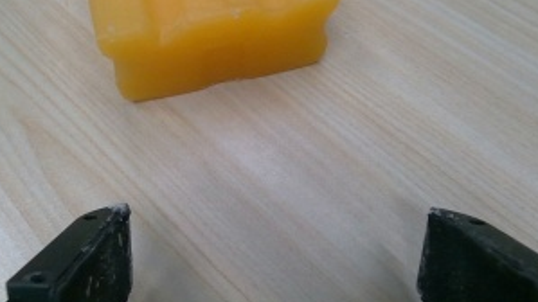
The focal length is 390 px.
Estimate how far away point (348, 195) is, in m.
0.121
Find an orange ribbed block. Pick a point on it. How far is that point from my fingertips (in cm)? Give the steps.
Where the fingertips would meet: at (267, 227), depth ≈ 11.2 cm
Orange ribbed block: at (191, 35), depth ≈ 11.1 cm
Forward = object depth − fingertip depth = 11.1 − 11.2 = -0.1 cm
Right of the fingertips ≈ -2.2 cm
Down from the fingertips ≈ -5.5 cm
Distance = √(forward² + right² + down²) = √((-0.1)² + (-2.2)² + (-5.5)²) = 5.9 cm
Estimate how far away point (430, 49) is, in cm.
14.1
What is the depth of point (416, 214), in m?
0.119
